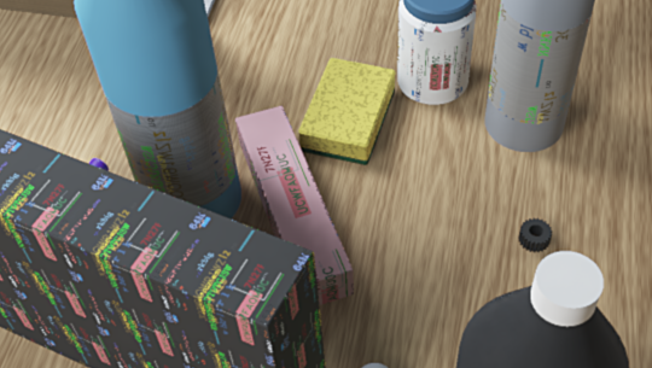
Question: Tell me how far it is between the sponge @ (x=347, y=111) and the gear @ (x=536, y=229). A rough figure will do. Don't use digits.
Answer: eight inches

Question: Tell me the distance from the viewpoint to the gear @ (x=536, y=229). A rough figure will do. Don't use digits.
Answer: thirty-one inches

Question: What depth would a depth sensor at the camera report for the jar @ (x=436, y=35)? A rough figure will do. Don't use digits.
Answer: thirty-two inches

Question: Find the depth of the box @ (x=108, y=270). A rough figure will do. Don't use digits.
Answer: twenty-two inches

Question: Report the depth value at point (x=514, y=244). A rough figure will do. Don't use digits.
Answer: thirty-one inches

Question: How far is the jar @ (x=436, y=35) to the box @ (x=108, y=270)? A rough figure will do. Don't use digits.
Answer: fifteen inches

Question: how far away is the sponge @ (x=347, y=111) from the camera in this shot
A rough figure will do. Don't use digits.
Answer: thirty-four inches

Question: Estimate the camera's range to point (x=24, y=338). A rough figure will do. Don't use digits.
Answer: thirty inches

